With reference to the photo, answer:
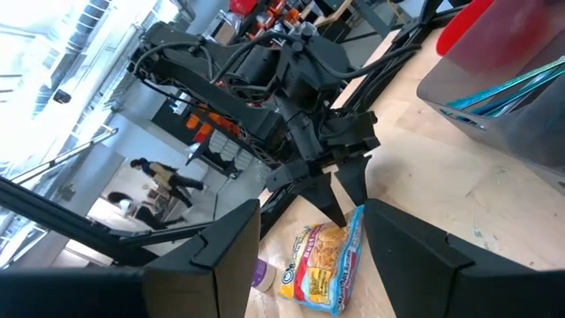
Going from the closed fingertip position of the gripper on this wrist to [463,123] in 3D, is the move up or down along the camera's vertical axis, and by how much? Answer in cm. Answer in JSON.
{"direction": "up", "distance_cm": 5.7}

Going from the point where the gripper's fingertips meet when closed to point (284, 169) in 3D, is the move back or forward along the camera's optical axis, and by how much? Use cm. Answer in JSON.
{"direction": "forward", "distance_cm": 21.4}

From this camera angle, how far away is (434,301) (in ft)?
0.211

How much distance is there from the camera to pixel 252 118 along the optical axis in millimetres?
527

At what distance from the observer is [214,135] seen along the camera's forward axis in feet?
9.119

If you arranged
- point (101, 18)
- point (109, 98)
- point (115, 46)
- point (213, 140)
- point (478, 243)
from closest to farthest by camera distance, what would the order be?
point (478, 243) → point (213, 140) → point (101, 18) → point (115, 46) → point (109, 98)

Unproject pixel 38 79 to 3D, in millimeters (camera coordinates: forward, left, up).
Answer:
(3460, 3016, 1011)

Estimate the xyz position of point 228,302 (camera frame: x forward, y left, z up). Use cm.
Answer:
(6.7, 1.3, -3.3)

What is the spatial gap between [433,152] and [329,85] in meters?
0.164

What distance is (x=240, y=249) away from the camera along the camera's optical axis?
76 mm

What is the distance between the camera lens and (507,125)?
0.679 feet

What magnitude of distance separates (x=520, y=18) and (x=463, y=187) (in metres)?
0.196

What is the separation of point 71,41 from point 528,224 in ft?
14.870

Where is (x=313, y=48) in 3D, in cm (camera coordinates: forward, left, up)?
(31.3, -3.3, 12.5)

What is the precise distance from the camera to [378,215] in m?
0.092

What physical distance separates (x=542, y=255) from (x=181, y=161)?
5143 millimetres

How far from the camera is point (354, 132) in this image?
1.110 feet

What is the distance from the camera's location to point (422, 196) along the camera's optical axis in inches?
13.11

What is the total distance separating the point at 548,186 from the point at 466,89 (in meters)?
0.137

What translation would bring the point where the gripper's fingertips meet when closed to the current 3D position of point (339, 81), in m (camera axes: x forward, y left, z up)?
(0.203, -0.050, 0.106)

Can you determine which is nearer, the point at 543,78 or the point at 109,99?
the point at 543,78

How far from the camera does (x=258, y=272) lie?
0.475 meters

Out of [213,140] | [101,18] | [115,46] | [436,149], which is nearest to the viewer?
[436,149]

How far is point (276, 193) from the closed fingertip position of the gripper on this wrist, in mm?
545

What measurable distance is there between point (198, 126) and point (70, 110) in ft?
8.560

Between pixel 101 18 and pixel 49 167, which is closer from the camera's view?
pixel 101 18

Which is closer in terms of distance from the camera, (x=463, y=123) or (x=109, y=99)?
(x=463, y=123)
